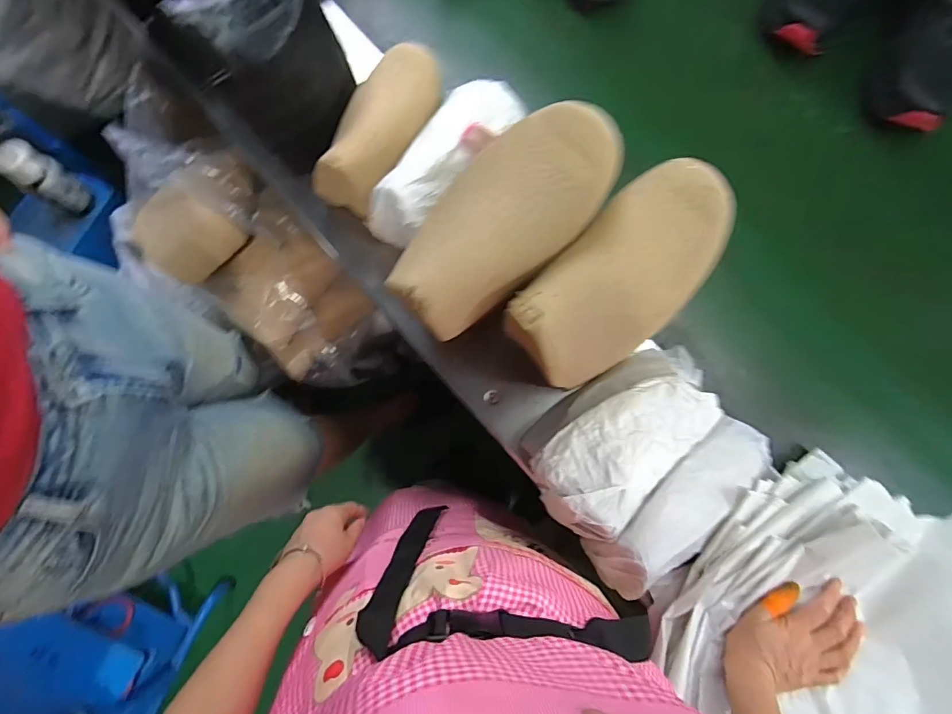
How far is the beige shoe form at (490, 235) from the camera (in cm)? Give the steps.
Edge pixels: (405, 300), (614, 121)
Real size ≈ 22.6 cm
Apparent size = √((614 − 405)² + (300 − 121)²) = 275 px
Focal length ≈ 460 px
Depth = focal length × real size / apparent size = 460 × 22.6 / 275 = 37.8 cm
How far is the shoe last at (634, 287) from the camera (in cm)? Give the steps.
Edge pixels: (536, 366), (726, 178)
Real size ≈ 23.1 cm
Apparent size = √((726 − 536)² + (366 − 178)²) = 267 px
Depth = focal length × real size / apparent size = 460 × 23.1 / 267 = 39.8 cm
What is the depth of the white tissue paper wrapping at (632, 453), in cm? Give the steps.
Edge pixels: (693, 360), (546, 508)
Real size ≈ 24.0 cm
Apparent size = √((693 − 546)² + (508 − 360)²) = 209 px
Depth = focal length × real size / apparent size = 460 × 24.0 / 209 = 52.8 cm
